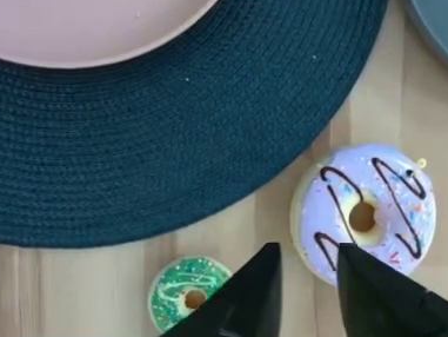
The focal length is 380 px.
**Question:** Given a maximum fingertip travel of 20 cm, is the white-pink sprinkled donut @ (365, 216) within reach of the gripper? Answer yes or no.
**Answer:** yes

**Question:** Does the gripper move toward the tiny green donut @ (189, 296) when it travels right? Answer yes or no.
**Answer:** no

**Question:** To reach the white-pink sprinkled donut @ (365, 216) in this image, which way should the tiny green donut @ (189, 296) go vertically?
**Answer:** up

